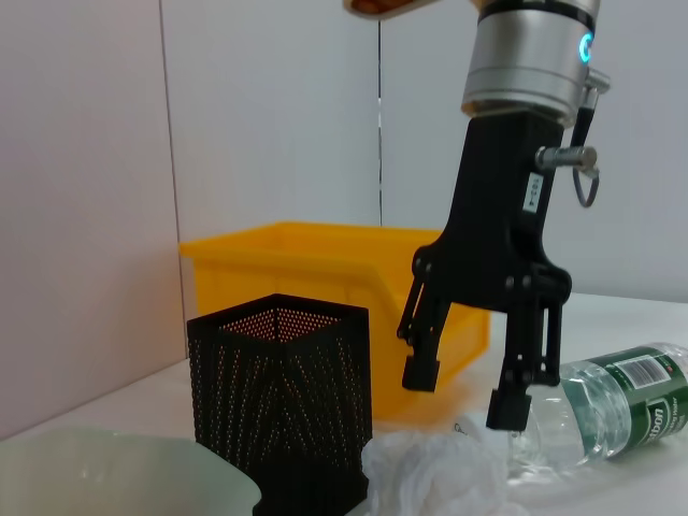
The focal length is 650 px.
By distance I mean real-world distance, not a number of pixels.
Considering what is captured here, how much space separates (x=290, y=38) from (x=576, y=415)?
0.51m

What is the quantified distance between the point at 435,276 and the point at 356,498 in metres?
0.14

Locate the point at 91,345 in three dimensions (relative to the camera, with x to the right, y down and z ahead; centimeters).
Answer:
(-19.2, 6.7, 51.8)

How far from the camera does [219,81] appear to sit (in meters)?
0.62

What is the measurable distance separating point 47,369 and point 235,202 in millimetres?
244

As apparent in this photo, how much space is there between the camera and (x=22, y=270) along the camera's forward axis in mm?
464

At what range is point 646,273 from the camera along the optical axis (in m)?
0.78

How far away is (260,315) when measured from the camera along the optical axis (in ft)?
1.27

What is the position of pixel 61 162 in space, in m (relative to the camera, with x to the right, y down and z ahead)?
(-0.202, -0.072, 0.485)

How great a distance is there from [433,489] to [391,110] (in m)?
0.65

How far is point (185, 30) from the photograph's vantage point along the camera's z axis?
0.58 meters

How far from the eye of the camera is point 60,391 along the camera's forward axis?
498 mm

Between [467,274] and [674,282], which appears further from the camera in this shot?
[674,282]

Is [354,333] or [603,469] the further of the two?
[603,469]

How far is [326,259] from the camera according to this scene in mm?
445

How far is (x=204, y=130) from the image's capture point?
609 mm

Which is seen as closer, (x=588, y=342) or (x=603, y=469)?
(x=603, y=469)

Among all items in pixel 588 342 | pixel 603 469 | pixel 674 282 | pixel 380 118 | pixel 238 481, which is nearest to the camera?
pixel 238 481

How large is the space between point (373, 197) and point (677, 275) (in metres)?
0.39

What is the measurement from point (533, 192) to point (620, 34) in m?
0.56

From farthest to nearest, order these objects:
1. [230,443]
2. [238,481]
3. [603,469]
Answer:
[603,469] > [230,443] > [238,481]

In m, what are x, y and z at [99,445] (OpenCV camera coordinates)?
(-0.122, 0.095, 0.339)

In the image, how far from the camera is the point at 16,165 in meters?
0.46
